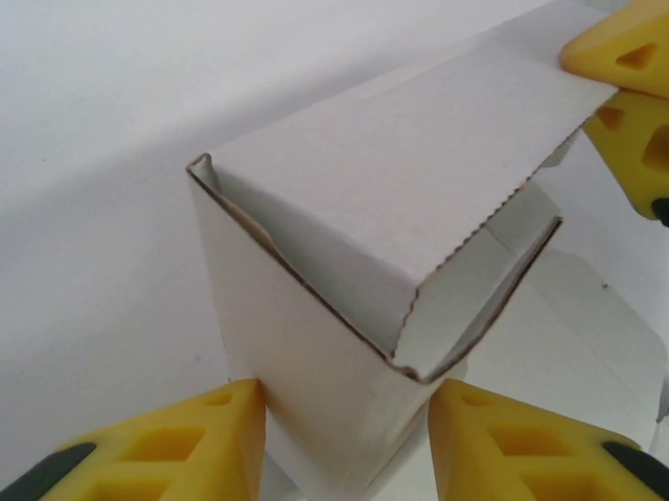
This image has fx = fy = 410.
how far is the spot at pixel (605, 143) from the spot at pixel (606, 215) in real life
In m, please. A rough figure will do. Around 0.21 m
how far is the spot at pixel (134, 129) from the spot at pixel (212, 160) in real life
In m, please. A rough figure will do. Around 0.13 m
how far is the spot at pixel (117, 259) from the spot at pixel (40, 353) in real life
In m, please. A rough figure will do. Around 0.04 m
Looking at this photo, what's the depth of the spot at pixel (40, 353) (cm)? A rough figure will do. Around 12 cm
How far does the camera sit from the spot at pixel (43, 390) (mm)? Around 117 mm
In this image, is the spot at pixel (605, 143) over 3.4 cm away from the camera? Yes
